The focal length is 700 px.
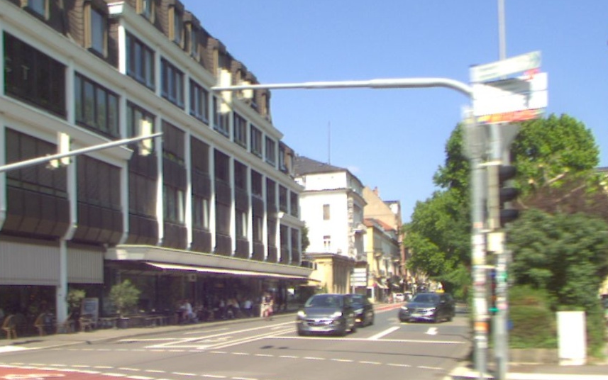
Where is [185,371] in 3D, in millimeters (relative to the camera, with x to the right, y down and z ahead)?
(-2369, 3469, 13516)

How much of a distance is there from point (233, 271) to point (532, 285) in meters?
27.6

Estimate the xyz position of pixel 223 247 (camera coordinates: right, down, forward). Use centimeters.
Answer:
(-533, 366, 4587)

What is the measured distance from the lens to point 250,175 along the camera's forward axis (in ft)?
171

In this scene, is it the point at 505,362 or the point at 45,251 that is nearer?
the point at 505,362

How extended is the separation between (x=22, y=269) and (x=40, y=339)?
9.76 ft

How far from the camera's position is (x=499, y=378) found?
12491mm

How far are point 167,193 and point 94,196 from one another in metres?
8.27

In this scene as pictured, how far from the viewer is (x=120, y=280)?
36.0 metres

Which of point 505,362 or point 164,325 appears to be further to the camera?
point 164,325

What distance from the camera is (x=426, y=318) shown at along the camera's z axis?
34.5 meters

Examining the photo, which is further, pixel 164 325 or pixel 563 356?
pixel 164 325

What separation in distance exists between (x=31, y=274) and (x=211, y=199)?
63.6 ft

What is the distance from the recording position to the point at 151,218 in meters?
35.5

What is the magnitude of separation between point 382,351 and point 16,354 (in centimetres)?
1013

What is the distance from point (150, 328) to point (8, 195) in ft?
33.0

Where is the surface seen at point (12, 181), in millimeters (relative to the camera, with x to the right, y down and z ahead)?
(-10413, -370, 24033)

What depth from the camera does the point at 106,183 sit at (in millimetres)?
30976

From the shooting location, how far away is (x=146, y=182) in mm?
35075

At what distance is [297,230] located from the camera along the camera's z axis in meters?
67.1

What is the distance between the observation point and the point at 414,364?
15.9m

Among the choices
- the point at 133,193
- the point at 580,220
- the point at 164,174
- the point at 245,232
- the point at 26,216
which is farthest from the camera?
the point at 245,232

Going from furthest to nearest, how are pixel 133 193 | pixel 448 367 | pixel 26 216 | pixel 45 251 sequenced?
pixel 133 193 → pixel 45 251 → pixel 26 216 → pixel 448 367
